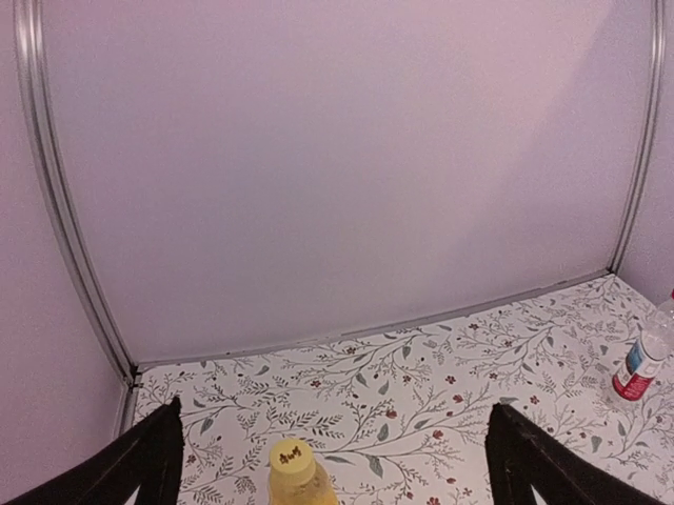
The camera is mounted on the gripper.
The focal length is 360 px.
Please determine how far apart the spot at pixel (110, 319) and the spot at pixel (294, 144) are. Answer in millimetres.
Answer: Roughly 421mm.
Of the two, the spot at pixel (414, 459) and the spot at pixel (110, 319), which is closest to the camera?
Answer: The spot at pixel (414, 459).
What's the camera depth reading for the spot at pixel (577, 137) in millimetres?
Answer: Roughly 584mm.
How far does the spot at pixel (294, 144) lie from the point of view of this shot in millimetres?
Answer: Roughly 481mm.
